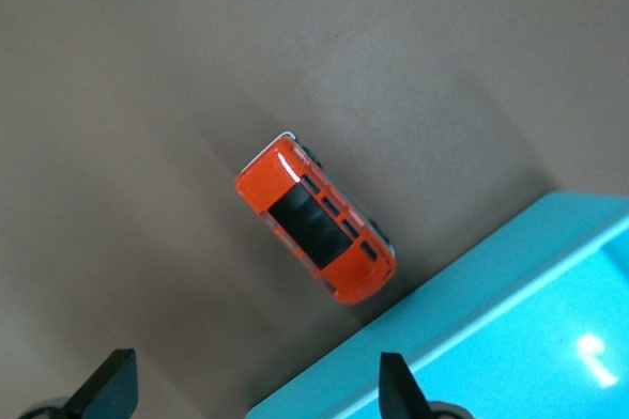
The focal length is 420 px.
<question>Straight-line distance, gripper fingertips to the bus at (313, 221)?</question>
<answer>10.8 cm</answer>
